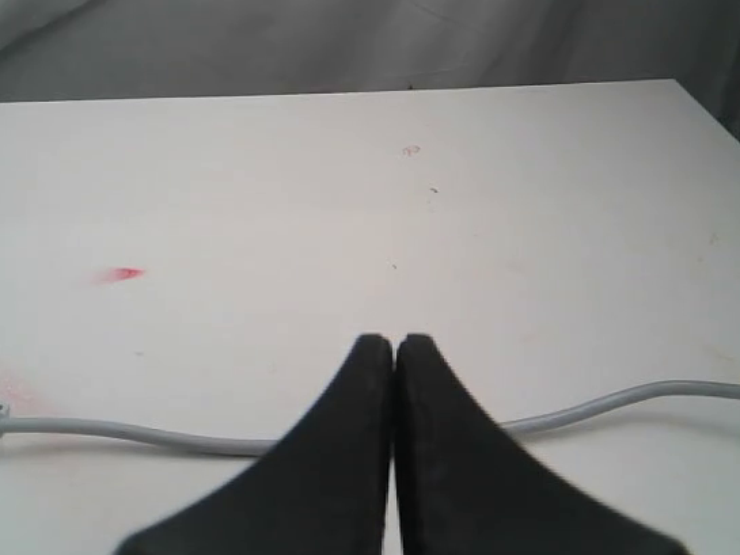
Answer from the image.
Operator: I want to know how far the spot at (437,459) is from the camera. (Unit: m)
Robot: About 0.077 meters.
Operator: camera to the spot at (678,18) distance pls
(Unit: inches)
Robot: Close to 36.1 inches.
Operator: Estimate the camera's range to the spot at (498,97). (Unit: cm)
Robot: About 64.3 centimeters from the camera.
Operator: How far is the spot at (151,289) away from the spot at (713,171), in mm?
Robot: Approximately 427 millimeters.
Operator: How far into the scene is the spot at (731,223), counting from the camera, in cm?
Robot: 46.5 centimeters or so.
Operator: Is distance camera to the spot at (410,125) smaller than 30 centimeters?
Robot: No
